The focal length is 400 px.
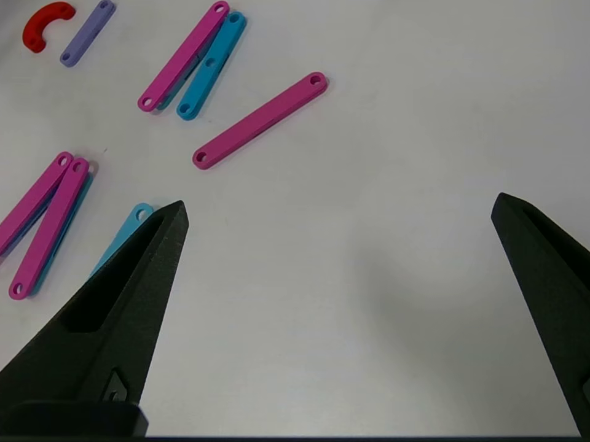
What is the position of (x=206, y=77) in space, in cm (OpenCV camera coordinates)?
(-7.8, -12.7, 36.0)

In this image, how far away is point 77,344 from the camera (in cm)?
7.6

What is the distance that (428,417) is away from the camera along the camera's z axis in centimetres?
22.5

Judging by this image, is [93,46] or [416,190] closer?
[416,190]

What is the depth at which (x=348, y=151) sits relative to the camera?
0.303 metres

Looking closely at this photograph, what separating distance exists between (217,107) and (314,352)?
0.224m

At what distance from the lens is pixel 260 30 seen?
1.226 ft

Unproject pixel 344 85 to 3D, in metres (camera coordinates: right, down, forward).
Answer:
(0.040, -0.110, 0.326)

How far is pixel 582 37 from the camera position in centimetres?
28.5

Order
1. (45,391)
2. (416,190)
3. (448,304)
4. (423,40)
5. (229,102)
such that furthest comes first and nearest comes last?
(229,102) > (423,40) > (416,190) > (448,304) > (45,391)

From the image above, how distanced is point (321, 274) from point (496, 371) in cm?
12.1

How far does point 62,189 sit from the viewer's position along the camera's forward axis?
353 mm

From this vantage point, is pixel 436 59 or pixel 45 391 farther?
pixel 436 59

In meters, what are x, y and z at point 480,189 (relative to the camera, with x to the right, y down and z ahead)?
(0.125, -0.021, 0.265)

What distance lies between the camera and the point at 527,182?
0.850 ft

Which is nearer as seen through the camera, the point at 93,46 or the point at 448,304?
the point at 448,304

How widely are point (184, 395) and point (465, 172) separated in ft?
0.806

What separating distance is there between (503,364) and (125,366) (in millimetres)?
216

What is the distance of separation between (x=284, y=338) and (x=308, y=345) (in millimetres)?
17

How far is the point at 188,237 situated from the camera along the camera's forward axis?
1.035ft

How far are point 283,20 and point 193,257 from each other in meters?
0.231

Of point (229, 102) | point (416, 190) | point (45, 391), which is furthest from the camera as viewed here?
point (229, 102)

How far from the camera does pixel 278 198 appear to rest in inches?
12.02
